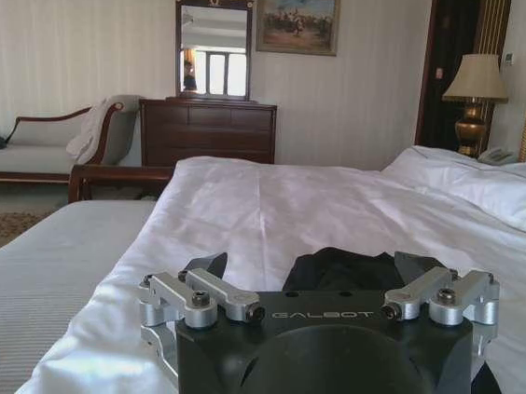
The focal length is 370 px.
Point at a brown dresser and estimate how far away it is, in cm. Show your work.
Position in the image: (208, 130)
Endpoints: (141, 132), (275, 127)
Size in the image = √((275 - 141)² + (132 - 127)²) = 134 px
True size ≈ 113.9 cm
Distance = focal length · true size / size in the image = 370 · 113.9 / 134 = 314.5 cm
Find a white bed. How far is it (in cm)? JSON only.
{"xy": [300, 207], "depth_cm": 111.5}
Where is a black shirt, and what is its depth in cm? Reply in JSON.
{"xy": [342, 268], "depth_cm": 66.5}
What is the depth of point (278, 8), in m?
3.48
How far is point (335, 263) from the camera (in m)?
0.68
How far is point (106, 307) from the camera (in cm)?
54.2
